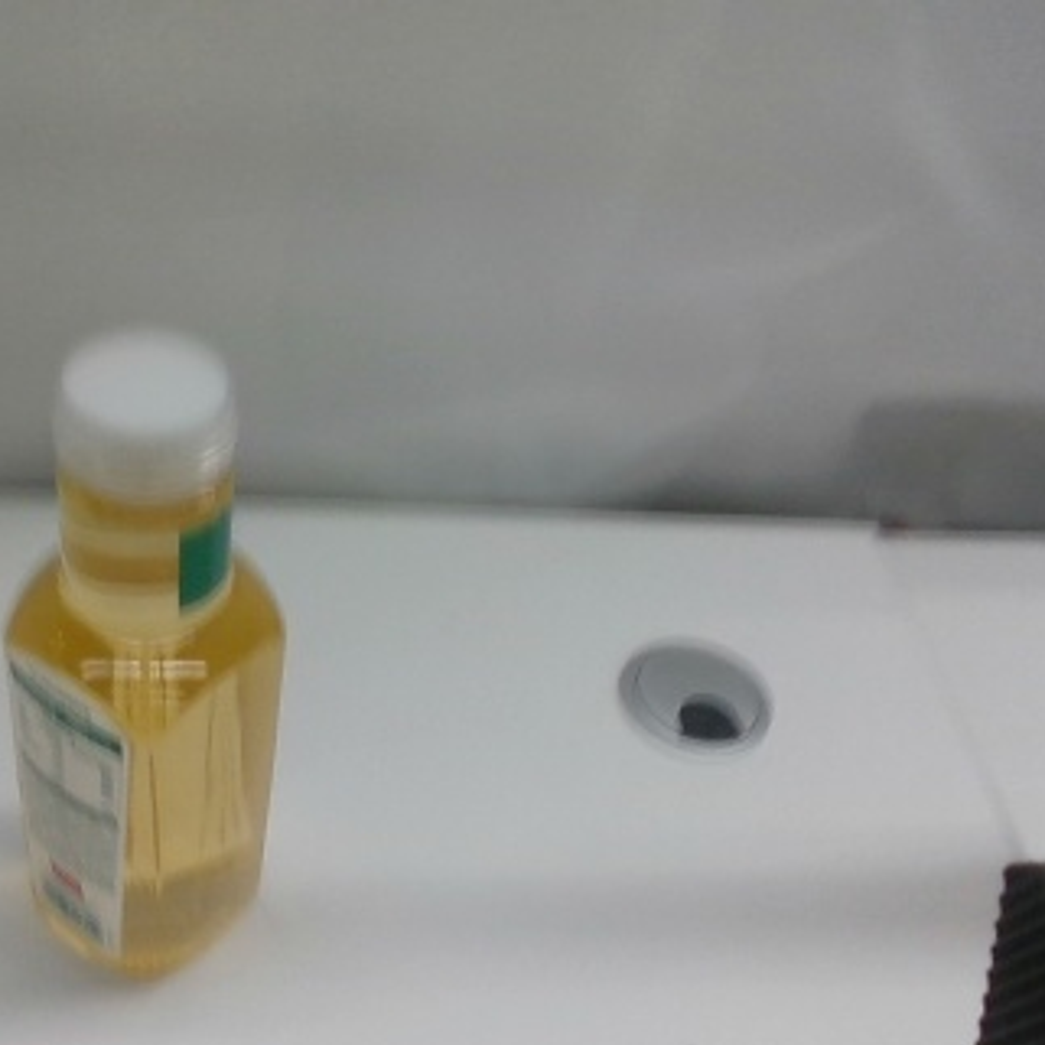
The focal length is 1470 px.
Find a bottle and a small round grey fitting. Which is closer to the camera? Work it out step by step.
Bottle: at (144, 639), depth ~ 34.7 cm
Small round grey fitting: at (695, 695), depth ~ 54.3 cm
Comparison: 34.7 < 54.3
Answer: bottle
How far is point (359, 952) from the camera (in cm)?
45.3
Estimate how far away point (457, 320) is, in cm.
57.3
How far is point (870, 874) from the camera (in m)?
0.49
